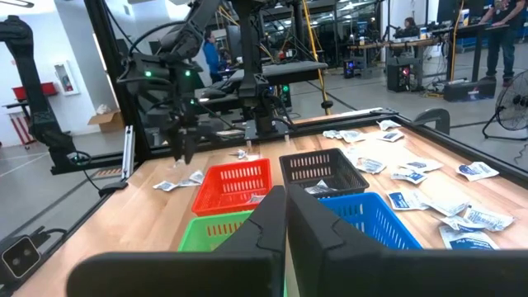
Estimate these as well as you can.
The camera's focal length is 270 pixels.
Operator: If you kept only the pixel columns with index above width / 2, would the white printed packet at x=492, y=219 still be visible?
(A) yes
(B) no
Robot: (A)
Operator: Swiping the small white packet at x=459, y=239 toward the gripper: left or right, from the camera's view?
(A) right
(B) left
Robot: (B)
